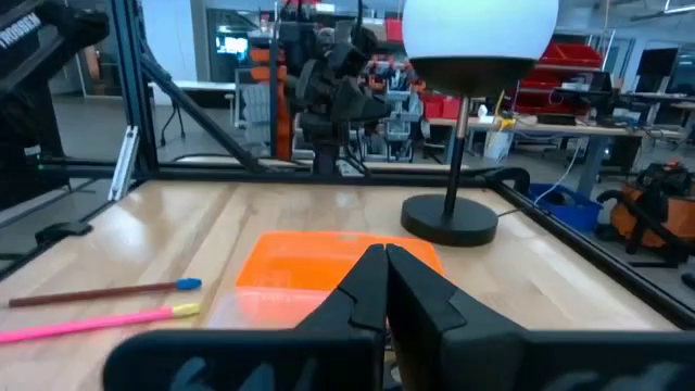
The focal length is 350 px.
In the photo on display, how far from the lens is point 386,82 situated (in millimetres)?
2177

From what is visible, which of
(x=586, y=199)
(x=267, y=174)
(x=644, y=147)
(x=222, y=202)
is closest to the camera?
(x=222, y=202)

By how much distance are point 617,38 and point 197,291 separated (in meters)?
5.489

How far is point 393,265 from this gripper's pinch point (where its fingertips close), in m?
0.021

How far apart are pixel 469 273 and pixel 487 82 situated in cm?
24.3

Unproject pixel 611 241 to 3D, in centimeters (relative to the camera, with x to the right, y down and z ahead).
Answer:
(168.6, 28.4, 224.3)

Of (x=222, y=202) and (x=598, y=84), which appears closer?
(x=222, y=202)

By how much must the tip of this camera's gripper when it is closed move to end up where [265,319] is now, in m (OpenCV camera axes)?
(-0.089, 0.096, 0.219)

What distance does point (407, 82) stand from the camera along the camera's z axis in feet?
7.086

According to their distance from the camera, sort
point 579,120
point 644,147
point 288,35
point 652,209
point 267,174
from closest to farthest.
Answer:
1. point 288,35
2. point 267,174
3. point 652,209
4. point 579,120
5. point 644,147

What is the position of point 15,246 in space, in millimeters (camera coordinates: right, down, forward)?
(-1868, 272, 1957)

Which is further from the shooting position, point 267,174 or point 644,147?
point 644,147

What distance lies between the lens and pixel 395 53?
2.130 metres

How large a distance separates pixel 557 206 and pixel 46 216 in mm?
3381

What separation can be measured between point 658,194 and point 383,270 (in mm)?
2619

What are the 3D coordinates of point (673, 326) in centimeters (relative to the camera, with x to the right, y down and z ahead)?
(33.4, 13.3, 36.0)

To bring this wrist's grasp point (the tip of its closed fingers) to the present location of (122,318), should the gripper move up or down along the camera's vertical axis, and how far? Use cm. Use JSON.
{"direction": "down", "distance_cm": 9.5}

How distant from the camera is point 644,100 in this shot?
10.440 feet

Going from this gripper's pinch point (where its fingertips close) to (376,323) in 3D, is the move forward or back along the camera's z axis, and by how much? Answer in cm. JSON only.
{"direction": "back", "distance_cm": 4.9}

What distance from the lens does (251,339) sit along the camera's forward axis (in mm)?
35

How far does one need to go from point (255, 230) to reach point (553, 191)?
2589mm

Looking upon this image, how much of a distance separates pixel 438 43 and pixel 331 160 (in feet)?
1.152

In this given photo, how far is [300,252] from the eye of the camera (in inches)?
17.49

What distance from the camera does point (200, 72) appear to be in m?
4.350

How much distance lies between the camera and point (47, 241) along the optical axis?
45.7 centimetres

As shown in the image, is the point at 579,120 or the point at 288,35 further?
the point at 579,120

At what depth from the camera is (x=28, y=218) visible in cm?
226.5
